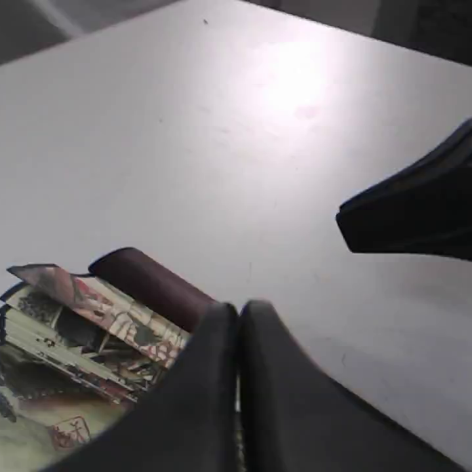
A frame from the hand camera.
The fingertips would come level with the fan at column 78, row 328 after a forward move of 11.5 cm.
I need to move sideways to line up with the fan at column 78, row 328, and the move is 6.5 cm left.
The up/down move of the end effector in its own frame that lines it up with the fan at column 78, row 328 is 6.8 cm down.
